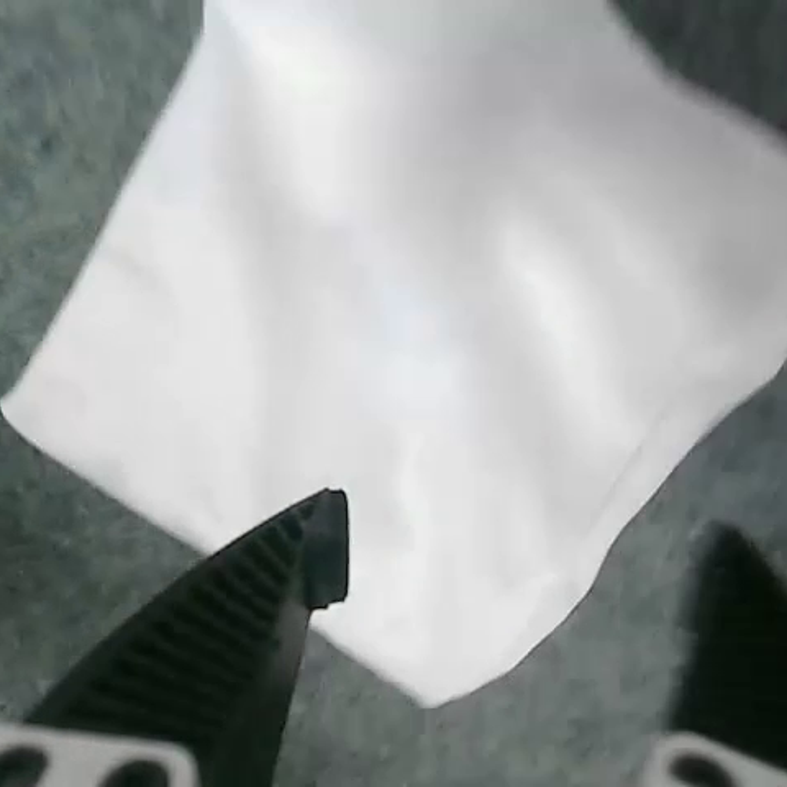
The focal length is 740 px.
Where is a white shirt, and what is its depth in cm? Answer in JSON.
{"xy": [435, 313], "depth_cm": 19.1}
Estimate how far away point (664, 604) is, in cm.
20.9
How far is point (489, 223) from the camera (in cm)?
18.3
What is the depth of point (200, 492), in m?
0.215
